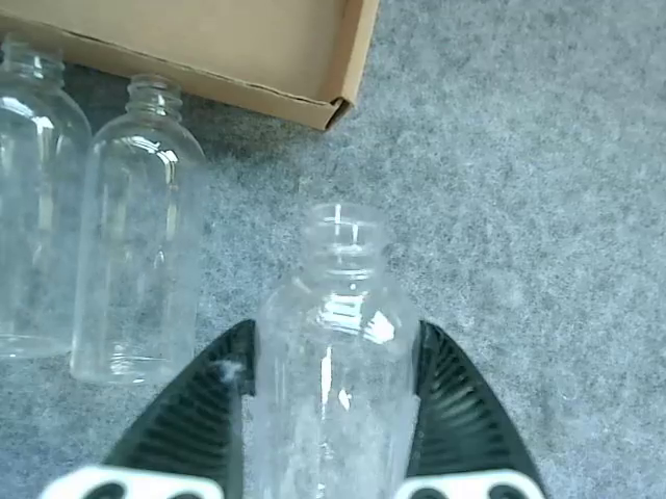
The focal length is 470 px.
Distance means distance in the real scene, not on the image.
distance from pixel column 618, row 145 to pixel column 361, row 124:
0.135 m
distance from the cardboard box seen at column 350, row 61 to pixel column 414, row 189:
0.069 m
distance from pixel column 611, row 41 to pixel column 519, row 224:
0.109 m
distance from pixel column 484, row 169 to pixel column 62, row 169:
0.182 m
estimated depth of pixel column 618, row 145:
0.240 m
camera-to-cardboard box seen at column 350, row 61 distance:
0.169 m
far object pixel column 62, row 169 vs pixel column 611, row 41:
Pixel column 611, row 41
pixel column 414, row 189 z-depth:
0.216 m
